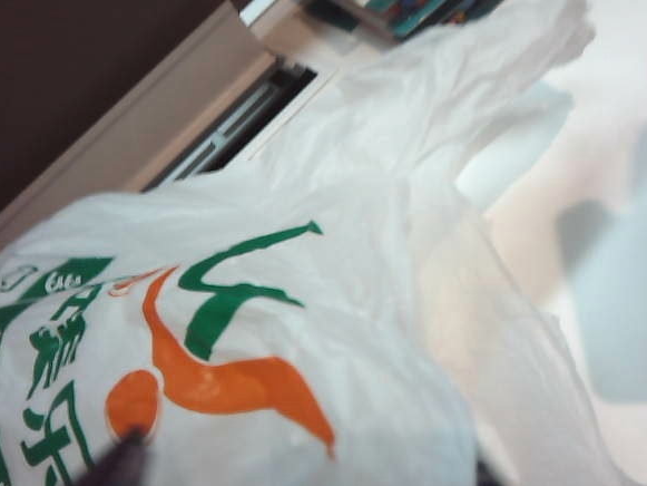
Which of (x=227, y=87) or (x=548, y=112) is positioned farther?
(x=227, y=87)

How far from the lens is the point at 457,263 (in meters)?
0.278

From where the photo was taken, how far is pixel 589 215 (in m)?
0.264

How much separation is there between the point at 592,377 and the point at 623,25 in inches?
9.09

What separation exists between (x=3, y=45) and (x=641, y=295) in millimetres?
464

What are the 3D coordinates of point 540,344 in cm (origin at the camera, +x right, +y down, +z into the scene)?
(10.5, 4.9, 24.0)

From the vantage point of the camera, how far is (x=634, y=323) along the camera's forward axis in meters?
0.228

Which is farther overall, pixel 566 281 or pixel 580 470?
pixel 566 281

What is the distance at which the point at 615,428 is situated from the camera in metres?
0.212

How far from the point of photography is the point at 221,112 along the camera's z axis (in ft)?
1.563

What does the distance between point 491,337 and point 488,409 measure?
0.036m

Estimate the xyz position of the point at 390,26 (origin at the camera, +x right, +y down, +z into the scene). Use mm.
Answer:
(50, -162, 377)

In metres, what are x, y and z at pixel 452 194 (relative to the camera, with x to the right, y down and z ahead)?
(0.078, -0.029, 0.302)

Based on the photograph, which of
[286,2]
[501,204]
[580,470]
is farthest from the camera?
[286,2]

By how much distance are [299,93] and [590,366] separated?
313 millimetres

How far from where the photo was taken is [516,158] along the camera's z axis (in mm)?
302

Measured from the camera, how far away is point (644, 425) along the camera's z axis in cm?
20.8

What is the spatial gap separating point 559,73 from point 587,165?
7.8 centimetres

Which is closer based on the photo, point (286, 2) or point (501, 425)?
point (501, 425)

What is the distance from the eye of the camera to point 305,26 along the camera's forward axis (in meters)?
0.483

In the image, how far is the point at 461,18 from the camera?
384 millimetres

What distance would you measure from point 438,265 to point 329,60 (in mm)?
239

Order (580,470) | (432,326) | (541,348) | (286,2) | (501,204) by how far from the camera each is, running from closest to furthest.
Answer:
(580,470) → (541,348) → (432,326) → (501,204) → (286,2)
